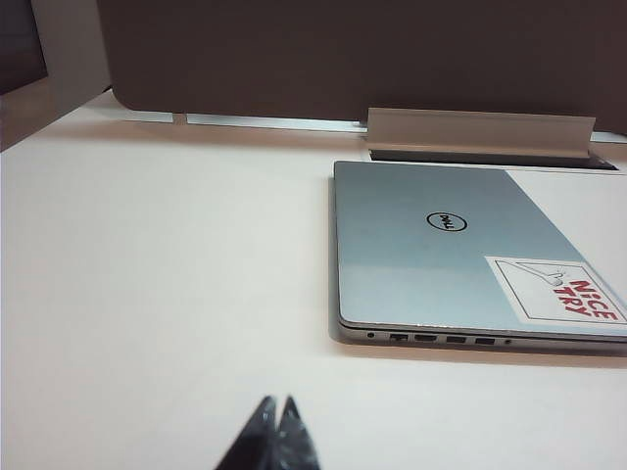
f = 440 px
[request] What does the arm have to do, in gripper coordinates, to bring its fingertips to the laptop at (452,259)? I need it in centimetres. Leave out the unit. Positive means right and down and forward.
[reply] [12.2, 12.9, 27.0]
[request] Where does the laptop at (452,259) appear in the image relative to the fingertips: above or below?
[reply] above
